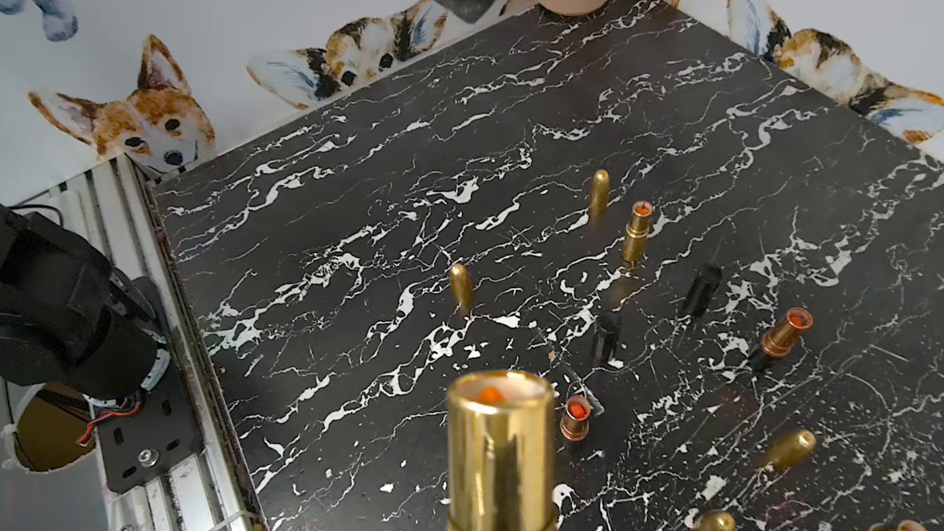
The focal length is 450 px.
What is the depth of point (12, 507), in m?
0.351
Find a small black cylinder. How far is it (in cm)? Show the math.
Pixel: (706, 283)
Edges: (690, 316), (713, 265)
Apparent size = √((713 - 690)² + (316 - 265)²) = 56 px
Actual size ≈ 4.7 cm
Depth = focal length × actual size / apparent size = 450 × 4.7 / 56 = 37.8 cm
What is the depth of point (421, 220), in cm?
46.5
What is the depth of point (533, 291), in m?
0.415
